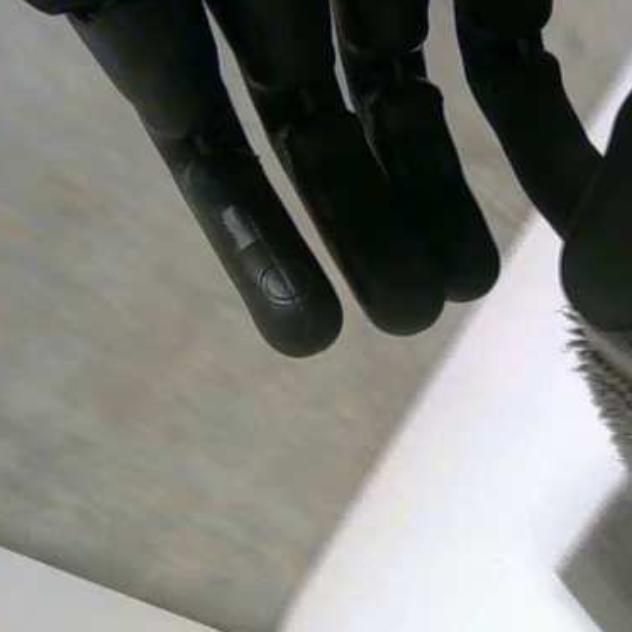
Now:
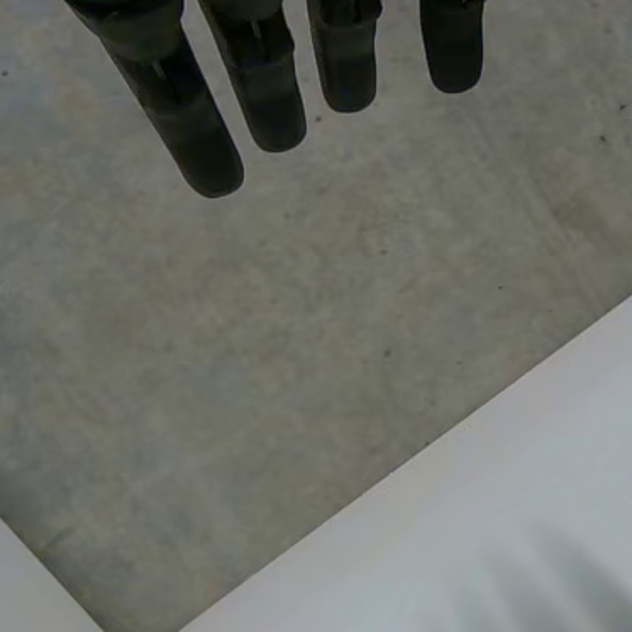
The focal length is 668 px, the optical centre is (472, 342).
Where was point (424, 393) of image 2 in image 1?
[404, 350]
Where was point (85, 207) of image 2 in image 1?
[55, 313]
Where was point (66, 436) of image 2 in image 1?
[130, 504]
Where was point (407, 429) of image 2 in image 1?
[402, 384]
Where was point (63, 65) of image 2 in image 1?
out of view
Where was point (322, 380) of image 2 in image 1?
[318, 374]
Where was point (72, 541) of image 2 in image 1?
[172, 581]
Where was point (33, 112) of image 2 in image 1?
out of view
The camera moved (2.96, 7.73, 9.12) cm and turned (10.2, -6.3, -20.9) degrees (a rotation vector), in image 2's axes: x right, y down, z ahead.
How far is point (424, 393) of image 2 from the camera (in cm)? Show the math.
Same point in image 1: (404, 350)
Lens distortion: small
Corrected for the turn = (404, 350) rotated by (-10.2, 6.3, 20.9) degrees = (456, 456)
Disparity in y = 456 - 393 = 63 px
Pixels from centre = 456 - 342 = 114 px
Depth = (focal length * move down - pixels from centre * move ahead) / disparity = (668 * 7.73 - 114 * 9.12) / 63 = (5163.64 - 1039.68) / 63 = 4123.96 / 63 = 65.5 cm
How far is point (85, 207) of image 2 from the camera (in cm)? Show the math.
Same point in image 1: (55, 313)
Lens distortion: small
Corrected for the turn = (55, 313) rotated by (-10.2, 6.3, 20.9) degrees = (167, 303)
Disparity in y = 303 - 207 = 96 px
Pixels from centre = 303 - 342 = -39 px
Depth = (focal length * move down - pixels from centre * move ahead) / disparity = (668 * 7.73 - (-39) * 9.12) / 96 = (5163.64 - (-355.68)) / 96 = 5519.32 / 96 = 57.5 cm
